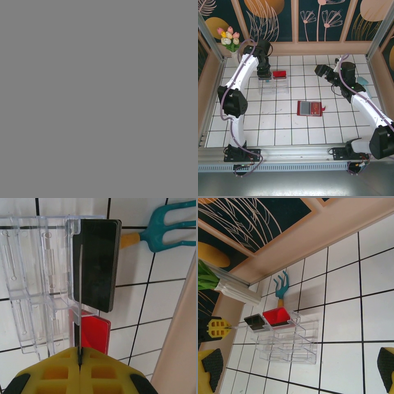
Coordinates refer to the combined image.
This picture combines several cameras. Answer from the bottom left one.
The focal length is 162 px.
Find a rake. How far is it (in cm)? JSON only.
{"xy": [160, 226], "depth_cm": 25.9}
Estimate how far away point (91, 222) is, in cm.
13.7
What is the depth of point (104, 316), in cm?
31.8
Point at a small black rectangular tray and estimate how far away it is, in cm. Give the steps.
Location: (96, 263)
Edges: (89, 306), (98, 219)
Size in pixels = √((98 − 89)² + (306 − 219)²) = 87 px
Physical size ≈ 8.4 cm
Distance from the camera = focal length × physical size / size in pixels = 162 × 8.4 / 87 = 15.6 cm
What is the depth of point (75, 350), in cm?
8.6
